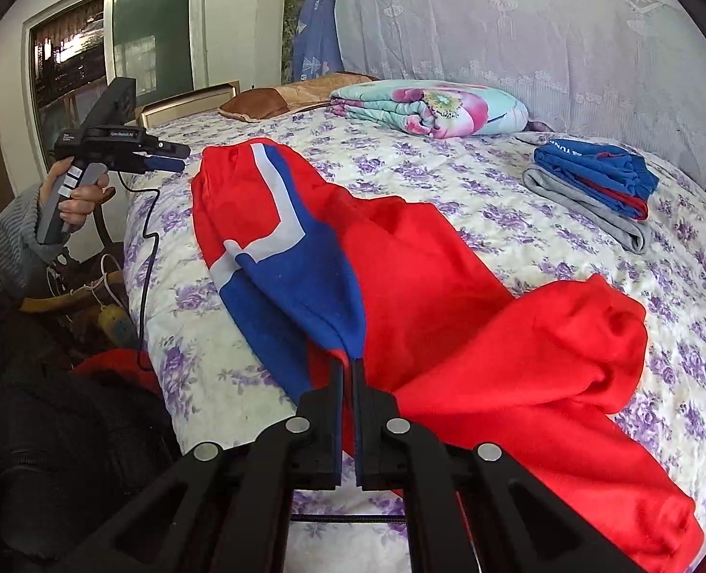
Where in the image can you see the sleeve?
(0, 254)

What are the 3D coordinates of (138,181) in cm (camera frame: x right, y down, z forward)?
(-39.9, -20.0, 41.7)

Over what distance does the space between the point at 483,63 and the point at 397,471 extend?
3.439 feet

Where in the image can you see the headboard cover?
[537,30]

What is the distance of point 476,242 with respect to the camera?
10.85 inches

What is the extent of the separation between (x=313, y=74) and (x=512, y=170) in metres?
1.38

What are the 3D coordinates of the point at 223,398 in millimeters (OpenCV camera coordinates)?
(-72, 62, 145)

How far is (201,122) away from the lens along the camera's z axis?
78.6 centimetres

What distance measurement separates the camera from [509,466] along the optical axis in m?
0.06

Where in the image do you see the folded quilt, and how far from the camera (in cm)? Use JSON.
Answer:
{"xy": [432, 106], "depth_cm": 51.2}

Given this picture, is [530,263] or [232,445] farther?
[530,263]

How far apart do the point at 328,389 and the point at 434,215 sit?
0.18m

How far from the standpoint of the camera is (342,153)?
0.44 meters

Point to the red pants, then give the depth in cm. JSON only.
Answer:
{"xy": [441, 273], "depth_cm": 19.6}

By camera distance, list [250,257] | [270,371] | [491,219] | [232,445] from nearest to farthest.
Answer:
[232,445] → [270,371] → [250,257] → [491,219]

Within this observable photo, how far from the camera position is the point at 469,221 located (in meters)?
0.31

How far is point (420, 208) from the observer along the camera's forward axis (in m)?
0.23

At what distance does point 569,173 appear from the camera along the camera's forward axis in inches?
13.77

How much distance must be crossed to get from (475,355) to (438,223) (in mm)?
121

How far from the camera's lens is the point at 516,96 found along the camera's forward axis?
2.144 ft

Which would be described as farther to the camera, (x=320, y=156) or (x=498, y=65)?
(x=498, y=65)
